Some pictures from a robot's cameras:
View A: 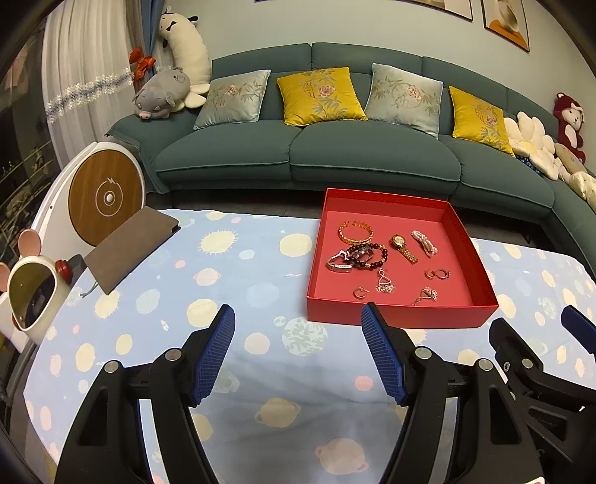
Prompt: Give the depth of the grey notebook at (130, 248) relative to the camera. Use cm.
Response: Maybe 35.8 cm.

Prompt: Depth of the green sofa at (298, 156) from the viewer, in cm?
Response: Approximately 84.0 cm.

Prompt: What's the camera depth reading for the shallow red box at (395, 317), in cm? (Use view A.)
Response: 23.1 cm or so.

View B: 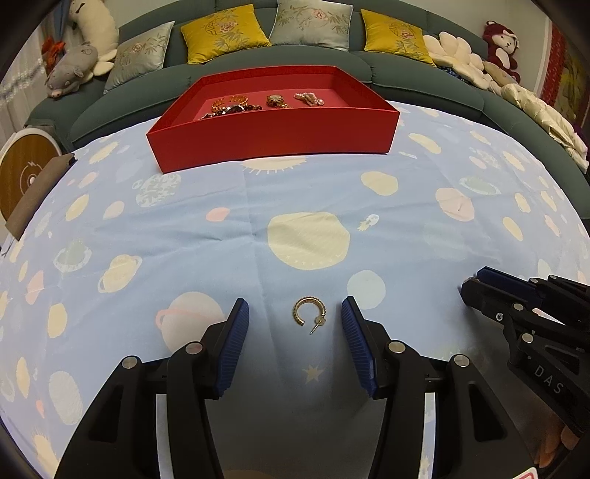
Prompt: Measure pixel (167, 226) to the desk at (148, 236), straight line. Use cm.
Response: Around 1.9 cm, point to point.

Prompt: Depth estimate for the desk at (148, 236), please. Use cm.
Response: About 15.4 cm from the camera.

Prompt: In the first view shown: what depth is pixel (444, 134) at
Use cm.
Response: Depth: 99.7 cm.

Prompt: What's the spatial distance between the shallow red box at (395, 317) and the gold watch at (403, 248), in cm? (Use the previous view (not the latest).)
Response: Looks like 15.0 cm.

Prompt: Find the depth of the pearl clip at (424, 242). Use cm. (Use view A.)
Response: That's 34.0 cm.

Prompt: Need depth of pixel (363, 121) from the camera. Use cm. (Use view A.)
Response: I'd estimate 100.4 cm.

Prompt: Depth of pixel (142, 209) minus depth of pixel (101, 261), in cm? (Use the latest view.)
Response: Estimated 3.2 cm.

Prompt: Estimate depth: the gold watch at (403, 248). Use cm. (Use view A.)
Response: It's roughly 34.4 cm from the lens.

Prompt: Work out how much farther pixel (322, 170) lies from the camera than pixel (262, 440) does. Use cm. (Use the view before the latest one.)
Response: About 67.8 cm further away.

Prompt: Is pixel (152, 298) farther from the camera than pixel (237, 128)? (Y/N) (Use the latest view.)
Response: N

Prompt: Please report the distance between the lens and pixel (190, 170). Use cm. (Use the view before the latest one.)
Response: About 93.0 cm from the camera.

